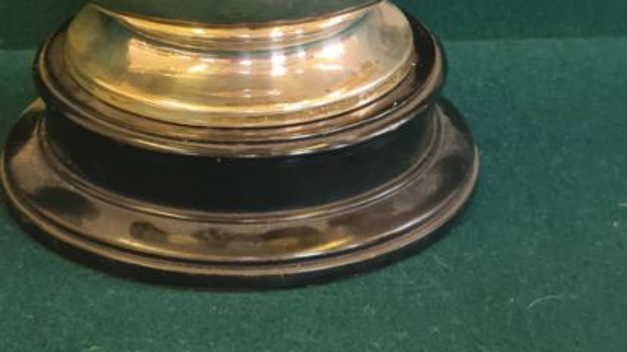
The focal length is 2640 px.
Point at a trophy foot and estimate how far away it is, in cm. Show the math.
Position in the image: (239, 184)
Edge pixels: (2, 184), (475, 175)
Apparent size = sqrt((475 - 2)^2 + (184 - 175)^2) = 473 px
Real size ≈ 12.6 cm
Distance = focal length * real size / apparent size = 2640 * 12.6 / 473 = 70.3 cm
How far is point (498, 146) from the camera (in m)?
0.759
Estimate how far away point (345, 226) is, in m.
0.701
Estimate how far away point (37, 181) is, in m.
0.724
